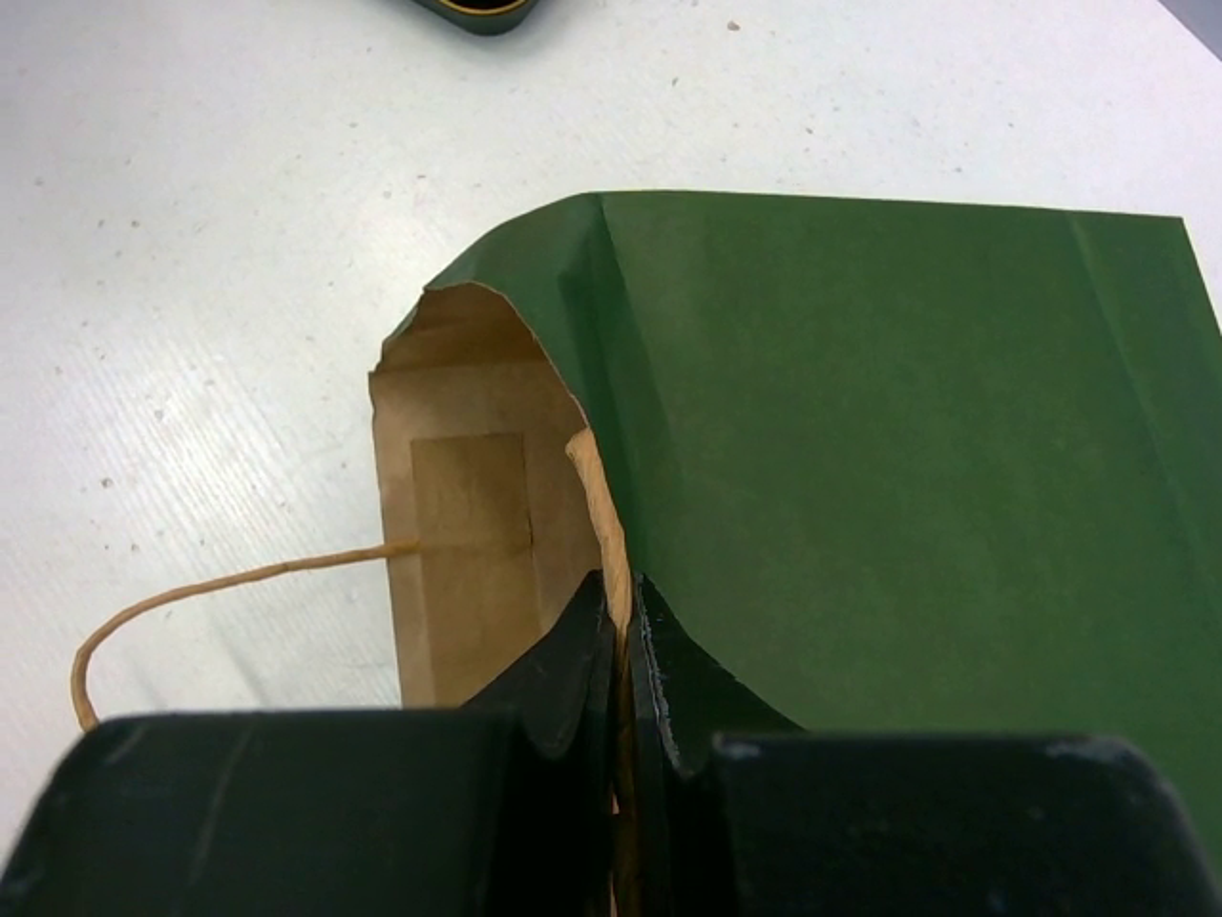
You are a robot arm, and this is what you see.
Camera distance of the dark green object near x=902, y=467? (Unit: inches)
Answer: about 7.7 inches
